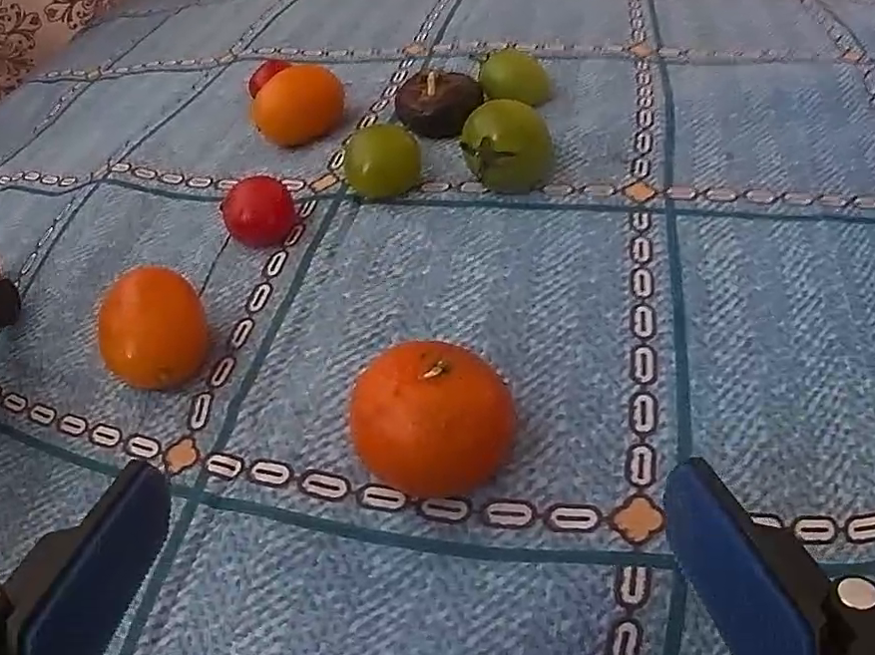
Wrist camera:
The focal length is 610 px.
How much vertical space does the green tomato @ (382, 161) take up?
2.3cm

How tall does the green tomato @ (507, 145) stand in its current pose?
2.7cm

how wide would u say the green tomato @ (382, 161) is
2.9cm

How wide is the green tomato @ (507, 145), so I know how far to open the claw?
3.1cm

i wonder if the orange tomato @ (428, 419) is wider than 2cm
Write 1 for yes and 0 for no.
1

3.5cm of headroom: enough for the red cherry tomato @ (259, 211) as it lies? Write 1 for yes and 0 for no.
1

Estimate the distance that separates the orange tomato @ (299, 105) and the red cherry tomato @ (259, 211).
7.0cm

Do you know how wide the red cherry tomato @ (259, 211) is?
2.6cm

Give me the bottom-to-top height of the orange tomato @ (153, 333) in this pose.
2.9cm

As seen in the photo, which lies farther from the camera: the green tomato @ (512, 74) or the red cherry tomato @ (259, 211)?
the green tomato

